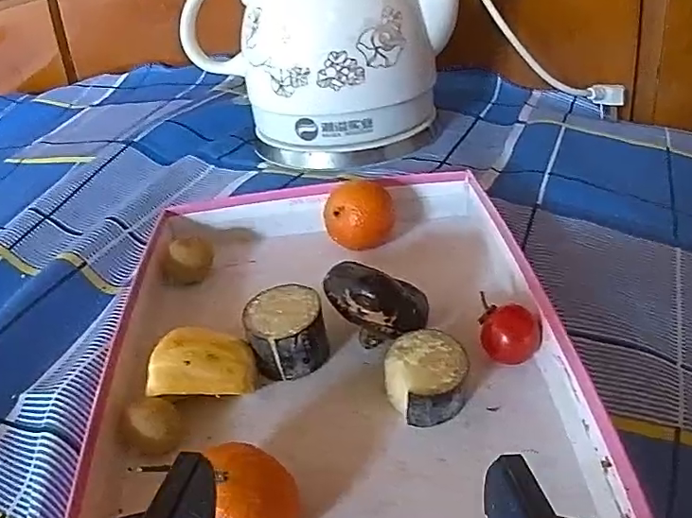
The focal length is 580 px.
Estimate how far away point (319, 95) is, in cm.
38.4
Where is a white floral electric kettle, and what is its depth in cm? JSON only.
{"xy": [334, 40], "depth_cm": 36.2}
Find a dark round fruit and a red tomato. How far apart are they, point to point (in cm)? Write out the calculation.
Dark round fruit: pixel (375, 298), depth ≈ 23.7 cm
Red tomato: pixel (510, 332), depth ≈ 23.7 cm
Offset in the image plane ≈ 5.8 cm
Depth offset = 23.7 - 23.7 = 0.0 cm
Straight-line distance = sqrt(offset in the image plane^2 + depth offset^2) = sqrt(5.8^2 + 0.0^2) = 5.8 cm
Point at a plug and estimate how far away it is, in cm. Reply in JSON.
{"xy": [606, 94], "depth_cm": 46.1}
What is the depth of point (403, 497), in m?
0.202
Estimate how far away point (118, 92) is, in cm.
65.5
